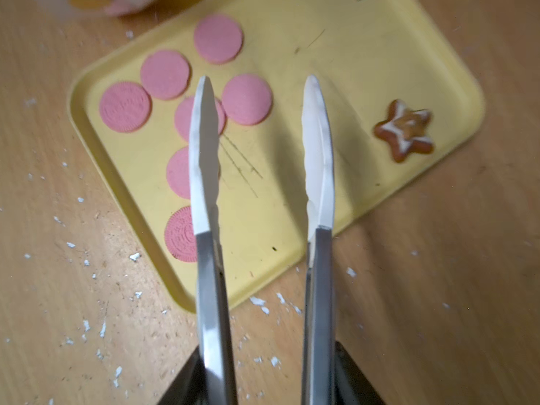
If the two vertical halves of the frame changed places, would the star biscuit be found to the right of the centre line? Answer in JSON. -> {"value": "no"}
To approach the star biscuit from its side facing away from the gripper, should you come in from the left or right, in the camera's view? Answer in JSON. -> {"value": "right"}
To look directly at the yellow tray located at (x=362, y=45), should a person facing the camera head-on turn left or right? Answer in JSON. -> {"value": "left"}
